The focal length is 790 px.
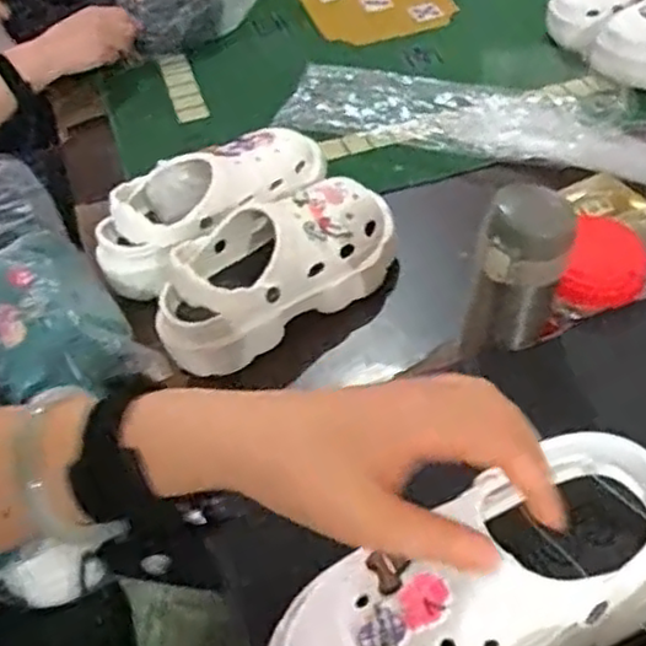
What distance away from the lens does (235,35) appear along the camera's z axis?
46.51 inches

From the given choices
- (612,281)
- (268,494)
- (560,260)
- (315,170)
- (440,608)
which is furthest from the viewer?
(315,170)

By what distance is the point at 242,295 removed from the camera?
2.311 ft

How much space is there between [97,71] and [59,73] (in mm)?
56

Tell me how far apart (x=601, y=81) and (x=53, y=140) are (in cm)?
72.8

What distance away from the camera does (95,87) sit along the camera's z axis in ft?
3.502

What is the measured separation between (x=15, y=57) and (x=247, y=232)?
1.660 ft

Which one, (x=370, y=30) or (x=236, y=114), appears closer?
(x=236, y=114)

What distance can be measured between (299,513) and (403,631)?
0.349 ft

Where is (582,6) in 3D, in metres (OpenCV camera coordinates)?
(0.348, -0.425, 1.046)

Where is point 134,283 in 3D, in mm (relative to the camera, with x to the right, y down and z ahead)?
(-187, -40, 789)

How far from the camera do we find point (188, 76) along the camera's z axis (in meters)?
1.072

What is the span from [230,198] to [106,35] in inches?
16.77

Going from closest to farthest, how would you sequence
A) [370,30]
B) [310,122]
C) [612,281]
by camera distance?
[612,281] < [310,122] < [370,30]

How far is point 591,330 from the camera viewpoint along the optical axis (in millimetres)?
614

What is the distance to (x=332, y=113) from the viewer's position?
998mm

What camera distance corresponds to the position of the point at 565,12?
1.055 m

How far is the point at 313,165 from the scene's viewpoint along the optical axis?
0.870 metres

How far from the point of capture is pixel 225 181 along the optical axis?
0.797 metres

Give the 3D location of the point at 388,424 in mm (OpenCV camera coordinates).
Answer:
(26, 40, 316)

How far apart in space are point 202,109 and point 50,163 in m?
0.221

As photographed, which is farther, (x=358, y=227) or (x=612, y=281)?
(x=358, y=227)

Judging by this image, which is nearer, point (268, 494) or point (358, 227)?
point (268, 494)
